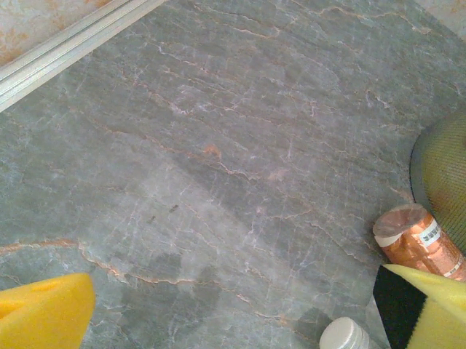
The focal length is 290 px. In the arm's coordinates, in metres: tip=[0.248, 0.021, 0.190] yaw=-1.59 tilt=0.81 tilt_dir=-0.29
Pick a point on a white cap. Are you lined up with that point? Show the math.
White cap: at (344, 334)
Where the gripper would land if lowered vertically: (183, 273)
Offset right in the image ≈ 0.133 m
Offset up in the image ≈ -0.050 m
Image right, in the arm's axes = (cos(yaw), sin(yaw)) = (cos(-1.59), sin(-1.59)) = (-0.019, -1.000)
Image up, in the arm's axes = (-sin(yaw), cos(yaw)) = (1.000, -0.019)
Move = offset right * image right + offset up * image up = 0.133 * (-0.019, -1.000) + (-0.050) * (1.000, -0.019) = (-0.053, -0.132) m
New position = tip + move = (0.248, 0.021) + (-0.053, -0.132) = (0.195, -0.111) m
Distance to move = sqrt((-0.053)^2 + (-0.132)^2) = 0.142 m
Lined up (within 0.02 m)? 0.142 >= 0.02, so no
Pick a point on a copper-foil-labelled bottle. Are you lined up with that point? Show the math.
Copper-foil-labelled bottle: at (410, 236)
Where the gripper would land if lowered vertically: (183, 273)
Offset right in the image ≈ 0.197 m
Offset up in the image ≈ 0.030 m
Image right, in the arm's axes = (cos(yaw), sin(yaw)) = (cos(-1.59), sin(-1.59)) = (-0.019, -1.000)
Image up, in the arm's axes = (-sin(yaw), cos(yaw)) = (1.000, -0.019)
Move = offset right * image right + offset up * image up = 0.197 * (-0.019, -1.000) + 0.030 * (1.000, -0.019) = (0.026, -0.198) m
New position = tip + move = (0.248, 0.021) + (0.026, -0.198) = (0.274, -0.177) m
Distance to move = sqrt(0.026^2 + (-0.198)^2) = 0.200 m
Lined up (within 0.02 m)? 0.200 >= 0.02, so no
